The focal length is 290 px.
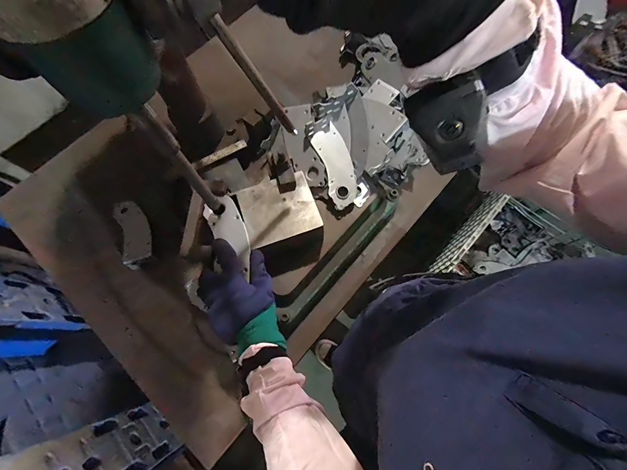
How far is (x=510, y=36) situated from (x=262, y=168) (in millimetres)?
543

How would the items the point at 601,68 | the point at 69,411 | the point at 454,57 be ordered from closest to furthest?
the point at 454,57 < the point at 69,411 < the point at 601,68

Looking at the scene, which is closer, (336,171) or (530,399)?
(530,399)

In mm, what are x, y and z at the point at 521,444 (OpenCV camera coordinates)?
(116, 118, 163)

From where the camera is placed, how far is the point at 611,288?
0.587 feet

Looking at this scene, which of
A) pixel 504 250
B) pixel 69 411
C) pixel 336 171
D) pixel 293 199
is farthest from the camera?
pixel 504 250

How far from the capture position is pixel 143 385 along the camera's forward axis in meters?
0.560

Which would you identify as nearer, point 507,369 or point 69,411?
point 507,369

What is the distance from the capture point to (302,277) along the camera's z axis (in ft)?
1.813

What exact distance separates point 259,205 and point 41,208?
52.7 cm

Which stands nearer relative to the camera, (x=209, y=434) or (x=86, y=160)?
(x=209, y=434)

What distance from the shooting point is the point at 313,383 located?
3.814 ft

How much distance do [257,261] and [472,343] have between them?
333 millimetres

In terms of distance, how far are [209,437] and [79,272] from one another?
42.9 cm

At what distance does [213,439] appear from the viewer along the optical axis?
520 mm

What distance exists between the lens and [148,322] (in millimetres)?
584

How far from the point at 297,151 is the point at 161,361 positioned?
0.492m

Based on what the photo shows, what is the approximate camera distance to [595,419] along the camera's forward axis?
0.485 feet

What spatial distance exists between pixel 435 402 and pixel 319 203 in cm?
43.3

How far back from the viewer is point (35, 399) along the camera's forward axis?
67.4 cm

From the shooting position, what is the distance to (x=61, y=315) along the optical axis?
75.3 centimetres

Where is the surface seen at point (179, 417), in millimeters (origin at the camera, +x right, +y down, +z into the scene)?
(-248, 336, 535)

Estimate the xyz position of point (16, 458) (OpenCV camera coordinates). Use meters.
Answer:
(-0.446, 0.336, 0.436)
